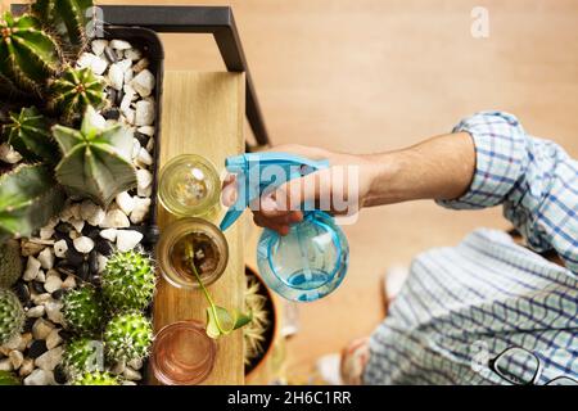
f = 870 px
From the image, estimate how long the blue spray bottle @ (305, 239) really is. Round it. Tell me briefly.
0.18m, roughly.
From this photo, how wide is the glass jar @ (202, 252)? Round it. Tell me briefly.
Around 0.08m across.
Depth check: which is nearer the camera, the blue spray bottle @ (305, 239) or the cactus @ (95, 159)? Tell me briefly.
The cactus is closer to the camera.
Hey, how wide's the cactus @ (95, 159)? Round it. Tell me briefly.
I'd put it at 0.08m.
